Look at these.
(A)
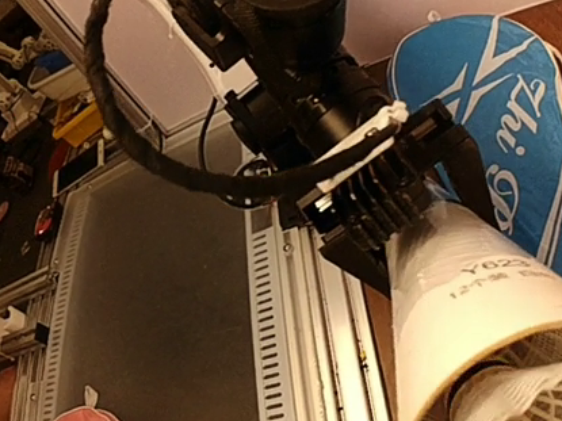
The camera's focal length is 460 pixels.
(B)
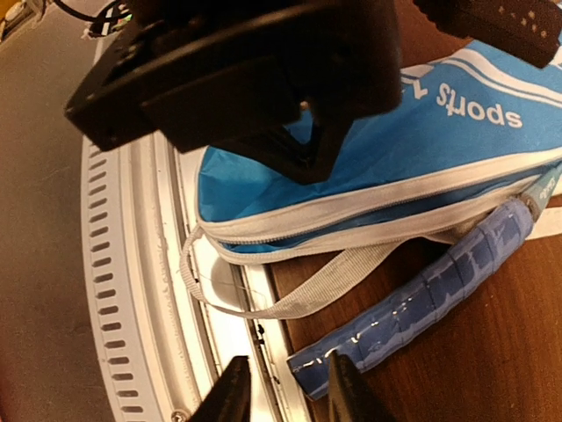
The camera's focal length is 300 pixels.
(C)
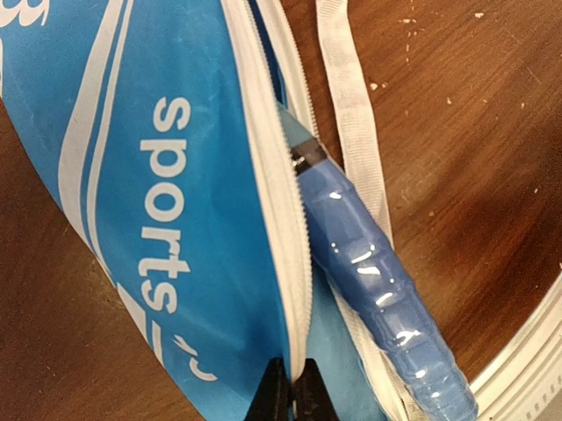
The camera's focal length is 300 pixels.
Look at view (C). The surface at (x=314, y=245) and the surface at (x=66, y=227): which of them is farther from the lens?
The surface at (x=66, y=227)
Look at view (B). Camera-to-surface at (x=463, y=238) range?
About 0.138 m
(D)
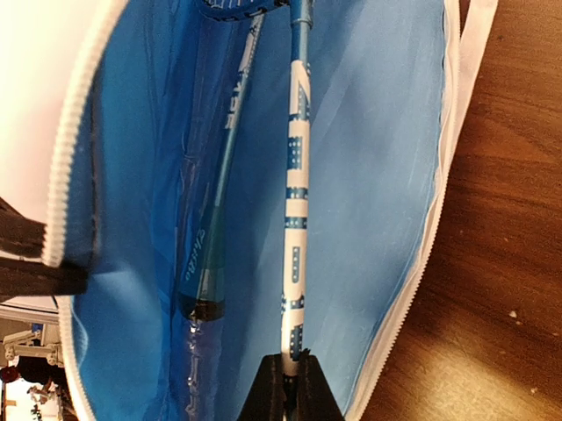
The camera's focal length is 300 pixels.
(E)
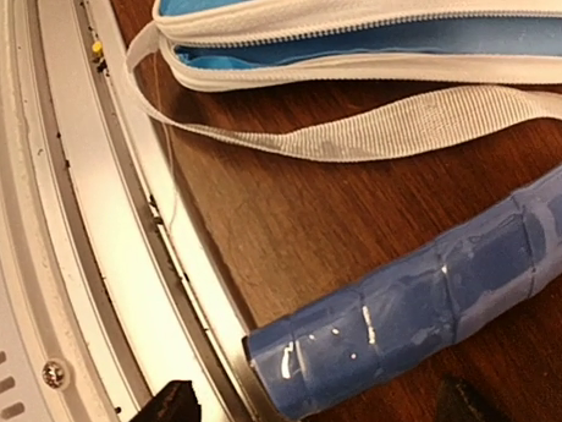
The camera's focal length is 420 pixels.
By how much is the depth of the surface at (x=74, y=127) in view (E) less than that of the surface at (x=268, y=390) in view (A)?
0.283 m
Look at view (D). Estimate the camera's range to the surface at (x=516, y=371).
About 0.105 m
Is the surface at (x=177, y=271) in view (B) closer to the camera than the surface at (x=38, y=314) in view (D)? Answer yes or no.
Yes
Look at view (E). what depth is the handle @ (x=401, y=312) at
About 0.092 m
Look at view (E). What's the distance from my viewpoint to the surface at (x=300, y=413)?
About 0.094 m
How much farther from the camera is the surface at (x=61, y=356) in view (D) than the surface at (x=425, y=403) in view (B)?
0.801 m
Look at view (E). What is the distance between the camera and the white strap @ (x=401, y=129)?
About 0.124 m
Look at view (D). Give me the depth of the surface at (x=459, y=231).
About 0.147 m
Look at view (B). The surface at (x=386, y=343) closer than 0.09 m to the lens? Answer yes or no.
No
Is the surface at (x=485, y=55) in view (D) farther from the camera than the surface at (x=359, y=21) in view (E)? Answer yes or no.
Yes
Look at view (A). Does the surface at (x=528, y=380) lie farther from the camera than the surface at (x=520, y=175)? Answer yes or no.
No
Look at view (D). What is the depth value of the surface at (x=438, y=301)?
About 0.147 m
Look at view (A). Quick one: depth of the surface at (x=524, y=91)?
About 0.478 m
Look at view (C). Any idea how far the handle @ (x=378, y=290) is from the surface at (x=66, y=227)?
About 0.147 m
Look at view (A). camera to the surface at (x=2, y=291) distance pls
About 0.762 m
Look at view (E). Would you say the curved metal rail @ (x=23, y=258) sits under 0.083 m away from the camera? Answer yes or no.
No
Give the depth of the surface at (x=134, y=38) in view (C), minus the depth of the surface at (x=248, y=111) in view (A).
-0.367 m
